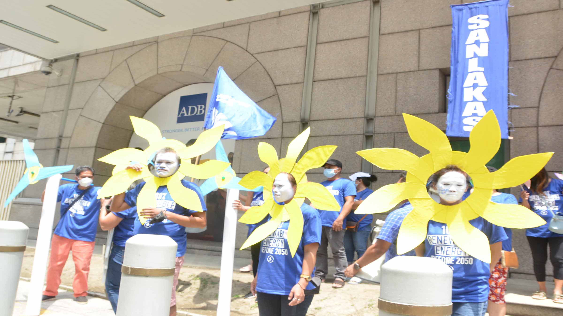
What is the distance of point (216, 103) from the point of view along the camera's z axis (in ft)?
17.1

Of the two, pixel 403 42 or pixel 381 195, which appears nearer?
pixel 381 195

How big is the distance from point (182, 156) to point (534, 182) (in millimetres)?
3814

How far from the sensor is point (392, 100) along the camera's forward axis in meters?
7.59

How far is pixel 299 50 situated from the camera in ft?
28.5

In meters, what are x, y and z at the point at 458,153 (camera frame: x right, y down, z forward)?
(1.05, -0.02, 2.70)

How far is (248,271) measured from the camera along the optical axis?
6.68 m

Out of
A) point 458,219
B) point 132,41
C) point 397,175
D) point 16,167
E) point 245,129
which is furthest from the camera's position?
point 16,167

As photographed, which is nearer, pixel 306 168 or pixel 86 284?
pixel 306 168

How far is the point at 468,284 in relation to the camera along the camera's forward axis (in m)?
2.62

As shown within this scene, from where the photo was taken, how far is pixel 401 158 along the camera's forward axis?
9.34 feet

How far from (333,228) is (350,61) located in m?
3.61

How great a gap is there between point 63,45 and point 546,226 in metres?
11.6

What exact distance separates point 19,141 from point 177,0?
509 inches

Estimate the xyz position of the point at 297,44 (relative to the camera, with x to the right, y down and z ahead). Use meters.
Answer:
(0.31, -2.19, 8.74)

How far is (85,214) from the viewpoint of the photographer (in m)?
5.73

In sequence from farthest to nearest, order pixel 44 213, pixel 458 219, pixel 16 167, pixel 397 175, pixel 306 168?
pixel 16 167
pixel 397 175
pixel 44 213
pixel 306 168
pixel 458 219

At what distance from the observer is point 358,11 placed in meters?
8.27

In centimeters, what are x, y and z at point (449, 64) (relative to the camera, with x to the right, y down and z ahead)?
(269, -149, 725)

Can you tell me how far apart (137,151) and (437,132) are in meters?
2.37

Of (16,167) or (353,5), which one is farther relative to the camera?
(16,167)

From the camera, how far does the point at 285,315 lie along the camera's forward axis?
10.1ft

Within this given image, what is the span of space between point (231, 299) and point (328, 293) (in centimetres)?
117
